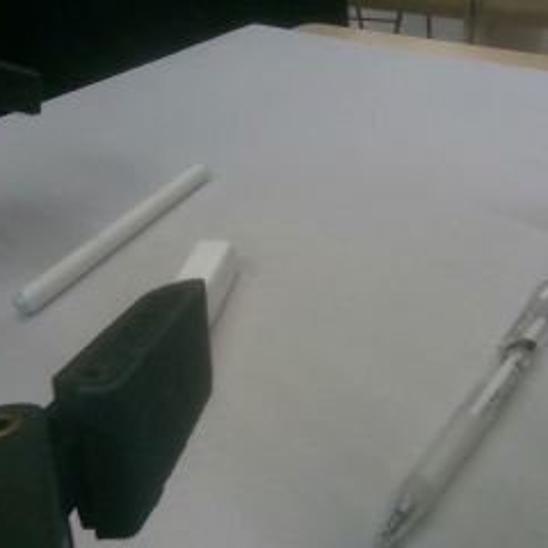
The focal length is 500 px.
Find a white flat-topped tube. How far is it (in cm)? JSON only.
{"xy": [76, 263], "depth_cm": 26.9}
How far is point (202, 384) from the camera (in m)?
0.091
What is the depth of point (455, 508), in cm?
16.0
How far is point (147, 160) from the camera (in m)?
0.374
